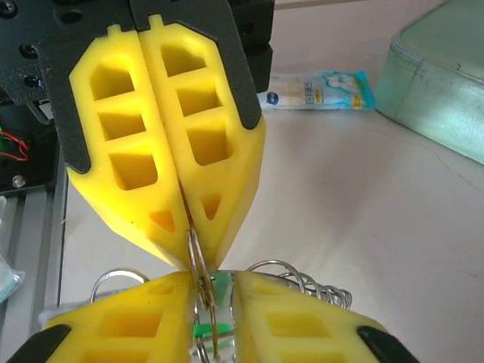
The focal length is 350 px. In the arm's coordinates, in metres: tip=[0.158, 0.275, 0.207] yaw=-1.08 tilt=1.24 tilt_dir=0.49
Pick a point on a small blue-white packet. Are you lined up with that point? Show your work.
Small blue-white packet: at (315, 90)
Spot straight below the gripper: (215, 288)
Error right in the picture ≈ 0.131 m
Error up in the picture ≈ 0.349 m
Picture right, in the arm's axes = (cos(yaw), sin(yaw)) = (cos(-1.08), sin(-1.08)) = (0.471, -0.882)
Picture up, in the arm's axes = (-sin(yaw), cos(yaw)) = (0.882, 0.471)
Move = error right × picture right + error up × picture up = 0.131 × (0.471, -0.882) + 0.349 × (0.882, 0.471) = (0.370, 0.049) m
Goal = tip + move = (0.158, 0.275) + (0.370, 0.049) = (0.528, 0.324) m
Length of the move = √(0.370² + 0.049²) = 0.373 m
Lined up (within 0.02 m)? 0.373 ≥ 0.02, so no
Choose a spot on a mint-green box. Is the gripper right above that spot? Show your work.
Mint-green box: at (451, 81)
Spot straight below the gripper: (215, 288)
Error right in the picture ≈ 0.246 m
Error up in the picture ≈ 0.276 m
Picture right, in the arm's axes = (cos(yaw), sin(yaw)) = (cos(-1.08), sin(-1.08)) = (0.471, -0.882)
Picture up, in the arm's axes = (-sin(yaw), cos(yaw)) = (0.882, 0.471)
Move = error right × picture right + error up × picture up = 0.246 × (0.471, -0.882) + 0.276 × (0.882, 0.471) = (0.359, -0.087) m
Goal = tip + move = (0.158, 0.275) + (0.359, -0.087) = (0.517, 0.188) m
Length of the move = √(0.359² + (-0.087)²) = 0.369 m
Lined up (within 0.02 m)? 0.369 ≥ 0.02, so no
